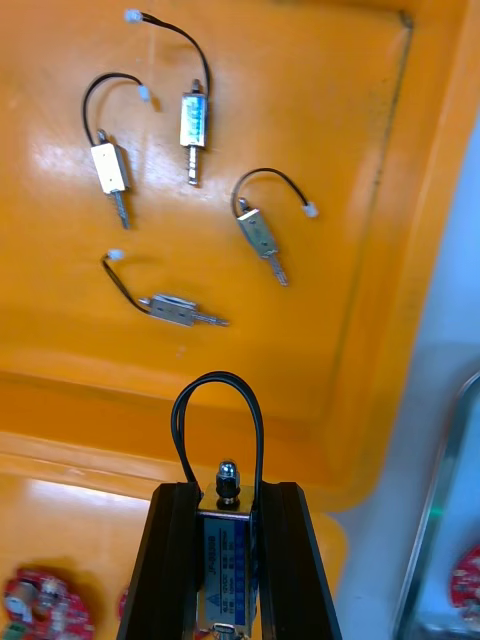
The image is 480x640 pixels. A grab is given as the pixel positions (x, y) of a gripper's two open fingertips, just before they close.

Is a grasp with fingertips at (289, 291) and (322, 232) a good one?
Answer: No

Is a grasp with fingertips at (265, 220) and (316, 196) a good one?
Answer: No

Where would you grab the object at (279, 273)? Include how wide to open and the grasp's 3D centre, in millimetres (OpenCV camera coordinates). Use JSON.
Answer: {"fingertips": [[243, 262], [291, 236]], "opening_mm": 36, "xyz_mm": [24, -40, 257]}

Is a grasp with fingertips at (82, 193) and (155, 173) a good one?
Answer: Yes

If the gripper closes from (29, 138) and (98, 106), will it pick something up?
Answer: No

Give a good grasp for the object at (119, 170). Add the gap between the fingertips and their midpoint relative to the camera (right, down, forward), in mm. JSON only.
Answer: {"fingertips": [[94, 196], [146, 181]], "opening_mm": 36, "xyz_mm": [-72, -79, 256]}

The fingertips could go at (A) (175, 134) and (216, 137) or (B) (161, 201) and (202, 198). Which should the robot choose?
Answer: A

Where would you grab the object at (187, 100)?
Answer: [[168, 141], [223, 143]]

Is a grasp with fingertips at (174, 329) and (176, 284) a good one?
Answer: Yes

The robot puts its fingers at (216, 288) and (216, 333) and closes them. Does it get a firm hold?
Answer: No

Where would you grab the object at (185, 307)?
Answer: [[183, 335], [195, 287]]

